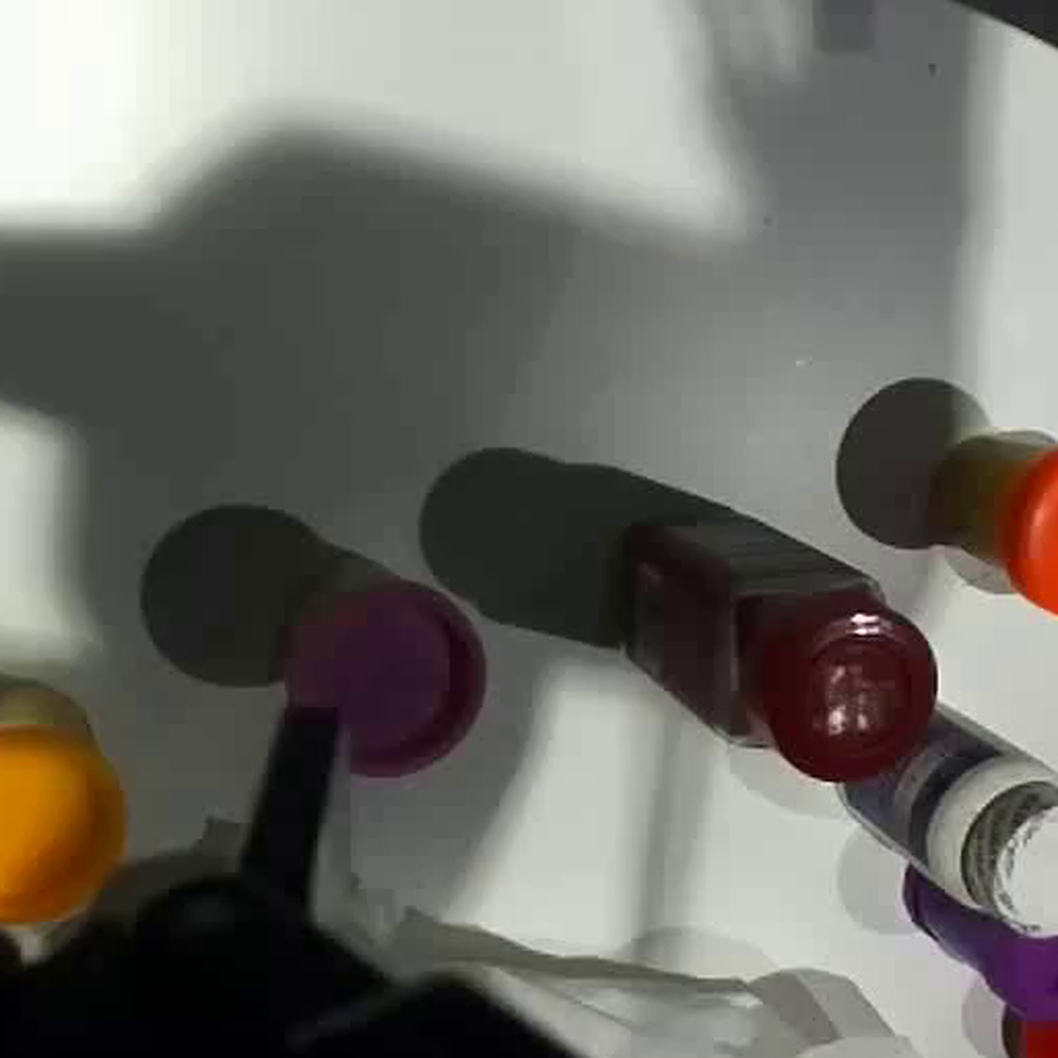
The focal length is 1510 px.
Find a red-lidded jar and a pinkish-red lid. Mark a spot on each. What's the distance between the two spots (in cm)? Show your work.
Red-lidded jar: pixel (772, 642), depth: about 36.0 cm
Pinkish-red lid: pixel (388, 652), depth: about 37.9 cm
Difference across the image: about 9.2 cm
Depth difference = 37.9 - 36.0 = 1.9 cm
Straight-line distance = sqrt(difference across the image^2 + depth difference^2) = sqrt(9.2^2 + 1.9^2) = 9.4 cm
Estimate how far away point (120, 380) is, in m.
0.398
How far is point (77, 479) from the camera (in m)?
0.401
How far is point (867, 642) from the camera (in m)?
0.349
